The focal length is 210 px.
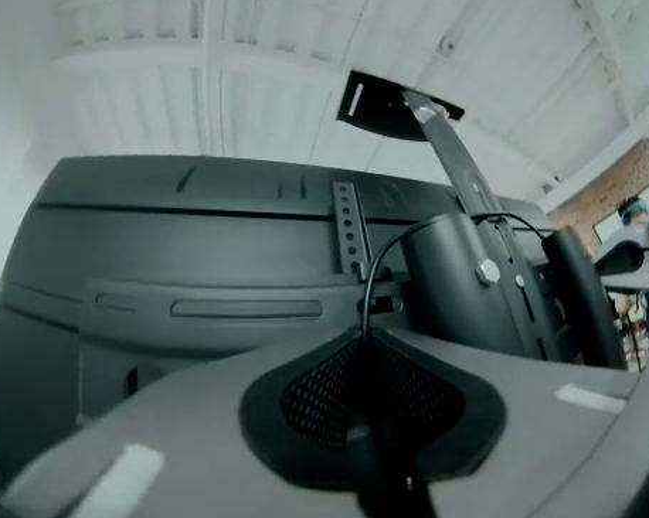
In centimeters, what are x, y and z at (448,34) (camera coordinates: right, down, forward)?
(72.4, -140.1, 75.9)

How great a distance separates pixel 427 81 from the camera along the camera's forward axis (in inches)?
43.27

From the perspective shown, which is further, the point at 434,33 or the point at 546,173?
the point at 546,173

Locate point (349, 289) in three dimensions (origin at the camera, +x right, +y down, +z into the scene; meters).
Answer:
(0.015, 0.019, 0.134)

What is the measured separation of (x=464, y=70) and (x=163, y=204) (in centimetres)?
187.8

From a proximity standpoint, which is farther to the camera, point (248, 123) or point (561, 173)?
point (561, 173)

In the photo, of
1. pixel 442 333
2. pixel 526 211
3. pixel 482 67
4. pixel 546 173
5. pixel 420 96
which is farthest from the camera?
pixel 546 173

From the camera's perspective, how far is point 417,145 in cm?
165.2

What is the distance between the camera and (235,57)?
853 millimetres

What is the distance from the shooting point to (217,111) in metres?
1.28

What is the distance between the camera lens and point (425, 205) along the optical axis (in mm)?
311

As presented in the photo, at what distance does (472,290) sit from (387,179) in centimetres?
29.7

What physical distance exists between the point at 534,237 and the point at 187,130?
209.9 cm

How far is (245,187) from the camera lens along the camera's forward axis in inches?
10.28

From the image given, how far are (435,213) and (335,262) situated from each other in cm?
19.6

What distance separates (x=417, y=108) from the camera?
0.25m

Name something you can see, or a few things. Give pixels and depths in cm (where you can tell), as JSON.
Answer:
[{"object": "cable", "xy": [369, 292]}, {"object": "mount bracket", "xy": [469, 288], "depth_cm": 9.1}]

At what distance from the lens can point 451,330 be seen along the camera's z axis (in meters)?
0.09
